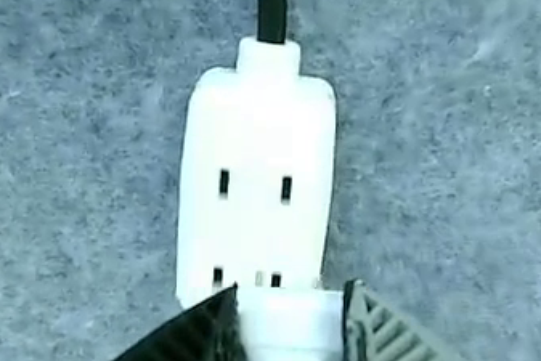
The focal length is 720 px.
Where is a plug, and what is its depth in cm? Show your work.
Position in the image: (257, 150)
Opposite edges: (182, 171), (333, 178)
Size in pixels = sqrt((333 - 182)^2 + (178 - 171)^2) = 151 px
True size: about 3.0 cm
Depth = focal length * true size / size in pixels = 720 * 3.0 / 151 = 14.3 cm
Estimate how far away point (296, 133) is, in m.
0.139
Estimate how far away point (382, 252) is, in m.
0.169
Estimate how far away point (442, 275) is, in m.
0.171
